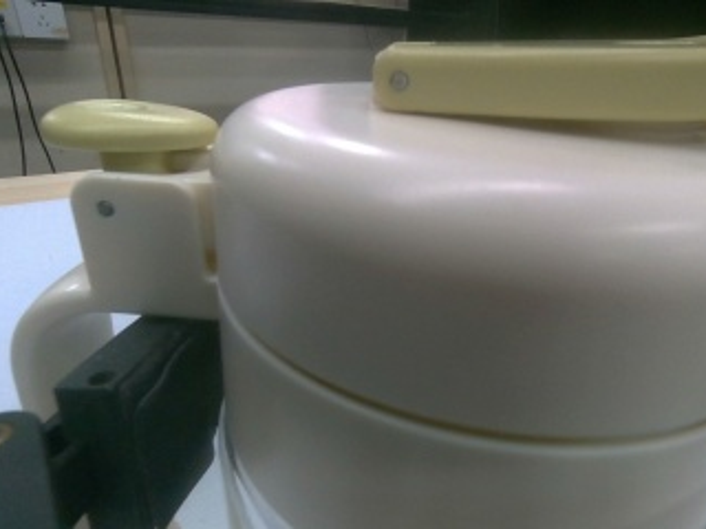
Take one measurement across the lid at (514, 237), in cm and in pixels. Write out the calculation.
Actual size ≈ 3.5 cm
Edge pixels: (488, 431), (531, 123)
Size in the image = √((531 − 488)² + (431 − 123)²) = 311 px
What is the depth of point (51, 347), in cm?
7.9
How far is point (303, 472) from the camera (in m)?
0.060
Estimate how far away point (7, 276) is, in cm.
23.7
